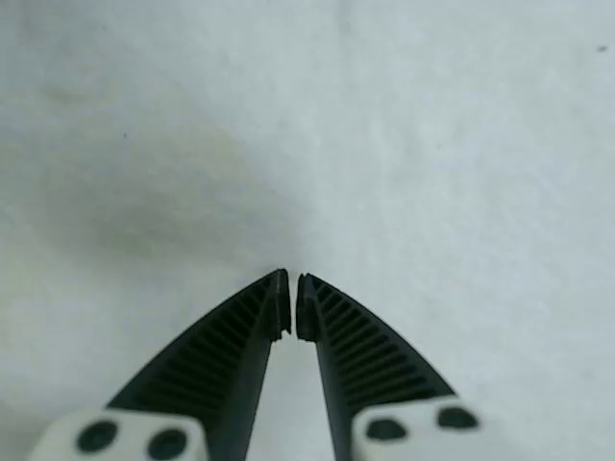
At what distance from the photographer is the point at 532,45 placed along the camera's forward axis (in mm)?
103

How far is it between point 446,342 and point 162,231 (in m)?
0.097

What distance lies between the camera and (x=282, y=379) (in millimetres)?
163

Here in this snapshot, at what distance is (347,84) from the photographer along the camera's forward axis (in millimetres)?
108

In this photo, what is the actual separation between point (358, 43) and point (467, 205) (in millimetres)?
52

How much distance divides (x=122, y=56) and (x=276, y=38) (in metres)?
0.039

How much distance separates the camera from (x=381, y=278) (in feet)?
0.434

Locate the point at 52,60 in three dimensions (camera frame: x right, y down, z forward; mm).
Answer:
(-63, -41, 110)

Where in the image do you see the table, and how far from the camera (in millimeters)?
(307, 115), 112 millimeters

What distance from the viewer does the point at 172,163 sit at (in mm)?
122

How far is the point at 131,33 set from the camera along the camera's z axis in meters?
0.107

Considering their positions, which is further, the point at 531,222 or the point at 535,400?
the point at 535,400

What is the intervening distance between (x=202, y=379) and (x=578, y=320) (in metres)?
0.121

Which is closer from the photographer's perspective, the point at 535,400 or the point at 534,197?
the point at 534,197

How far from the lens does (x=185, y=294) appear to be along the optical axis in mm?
141

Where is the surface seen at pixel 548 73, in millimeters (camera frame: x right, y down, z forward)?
(60, -37, 106)

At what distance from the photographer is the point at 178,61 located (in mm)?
109

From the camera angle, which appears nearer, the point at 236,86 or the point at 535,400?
the point at 236,86
